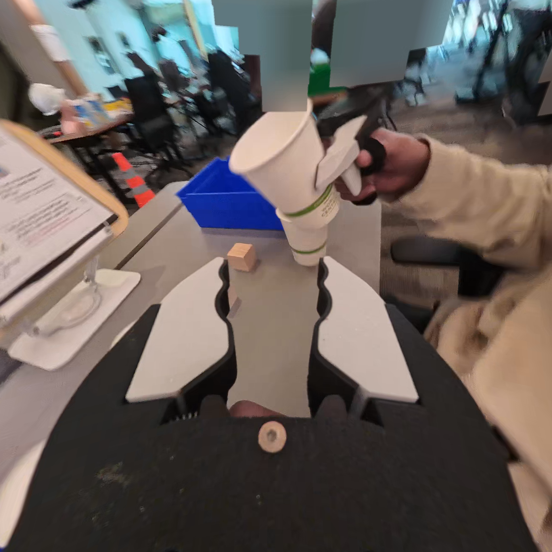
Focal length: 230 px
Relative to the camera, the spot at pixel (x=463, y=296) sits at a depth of 524 mm.
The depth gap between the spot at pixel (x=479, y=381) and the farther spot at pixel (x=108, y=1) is 4180 mm.
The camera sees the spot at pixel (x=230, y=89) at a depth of 2131 mm.
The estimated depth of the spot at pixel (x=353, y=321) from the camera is 83 mm.
